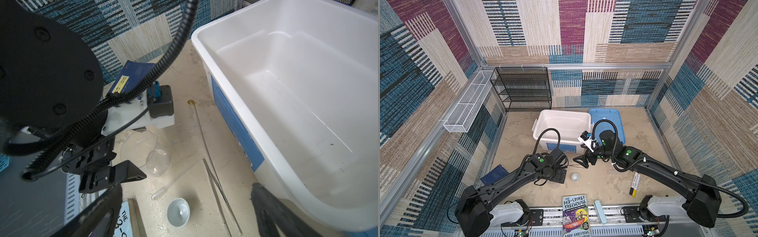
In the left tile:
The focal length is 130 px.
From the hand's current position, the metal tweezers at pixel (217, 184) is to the right.
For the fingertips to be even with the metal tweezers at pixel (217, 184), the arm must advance 12.8 centimeters.
